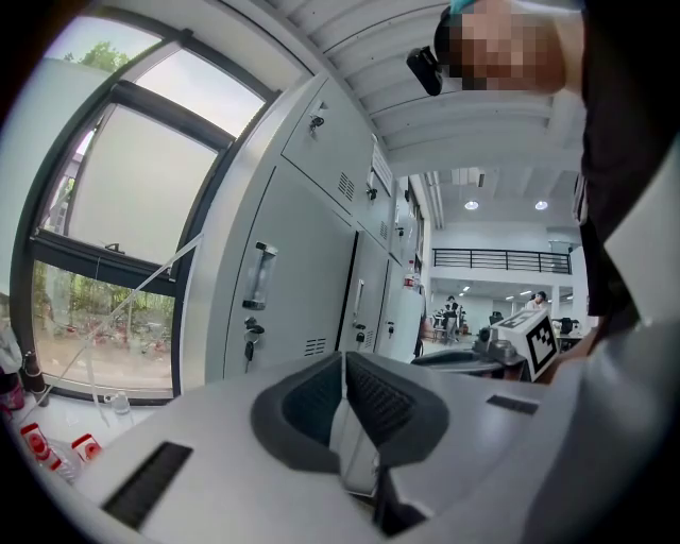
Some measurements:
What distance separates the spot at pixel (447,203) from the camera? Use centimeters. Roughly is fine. Somewhere near 485 cm.
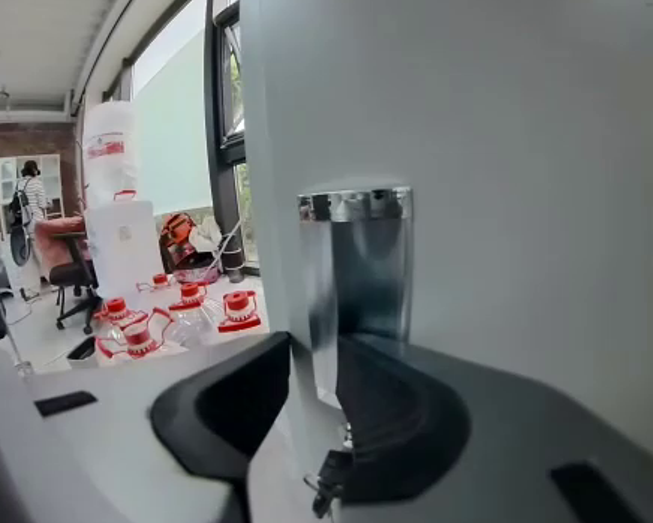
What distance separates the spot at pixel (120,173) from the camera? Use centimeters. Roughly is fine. Somewhere near 74 cm.
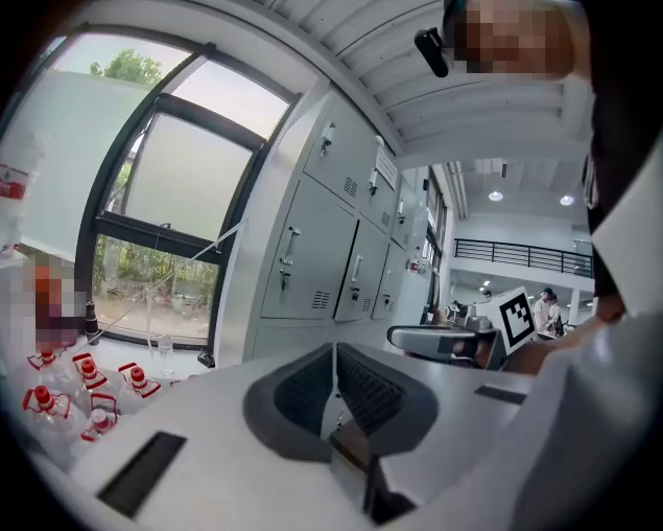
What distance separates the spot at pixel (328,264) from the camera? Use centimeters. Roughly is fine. Somewhere near 55 cm.
